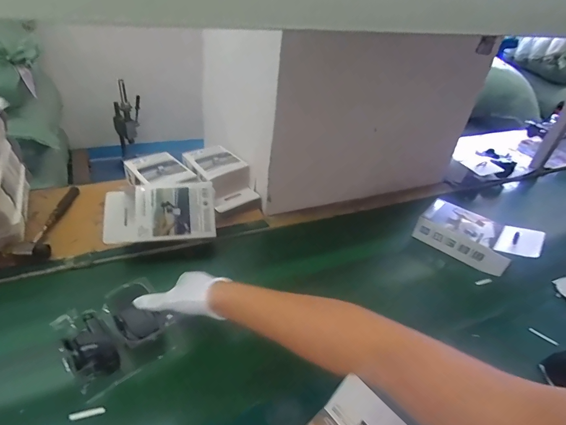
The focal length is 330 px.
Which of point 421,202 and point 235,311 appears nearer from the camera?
point 235,311

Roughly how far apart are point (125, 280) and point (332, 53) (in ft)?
2.96

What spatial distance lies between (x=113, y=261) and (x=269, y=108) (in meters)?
0.50

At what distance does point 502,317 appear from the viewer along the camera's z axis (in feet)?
2.42

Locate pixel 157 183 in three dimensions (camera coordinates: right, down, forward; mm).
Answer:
(-336, -78, 865)

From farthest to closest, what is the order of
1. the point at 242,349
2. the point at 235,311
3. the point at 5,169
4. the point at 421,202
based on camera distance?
the point at 421,202 > the point at 5,169 > the point at 242,349 > the point at 235,311

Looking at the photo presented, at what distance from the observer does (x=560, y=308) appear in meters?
0.76

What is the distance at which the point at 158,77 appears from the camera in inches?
88.07

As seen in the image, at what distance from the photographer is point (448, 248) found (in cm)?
89.4

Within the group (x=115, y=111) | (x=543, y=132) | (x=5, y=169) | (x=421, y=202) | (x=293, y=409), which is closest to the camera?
(x=293, y=409)

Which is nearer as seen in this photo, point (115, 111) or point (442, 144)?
point (442, 144)

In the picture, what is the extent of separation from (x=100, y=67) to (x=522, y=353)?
263.2 cm

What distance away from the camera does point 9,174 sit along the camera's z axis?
72.9cm

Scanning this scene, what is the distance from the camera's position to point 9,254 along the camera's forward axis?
26.73 inches

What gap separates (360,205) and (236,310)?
2.240ft

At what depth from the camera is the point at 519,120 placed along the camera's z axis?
2375mm

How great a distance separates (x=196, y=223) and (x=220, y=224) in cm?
16.8

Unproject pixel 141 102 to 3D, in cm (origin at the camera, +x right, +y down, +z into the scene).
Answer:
(-103.8, -80.3, 235.7)

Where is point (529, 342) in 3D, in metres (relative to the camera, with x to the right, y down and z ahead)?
(0.496, 0.263, 0.699)

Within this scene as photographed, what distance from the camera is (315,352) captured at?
1.420ft

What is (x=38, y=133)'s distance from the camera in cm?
148.9

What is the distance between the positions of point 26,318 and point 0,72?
3.804 ft
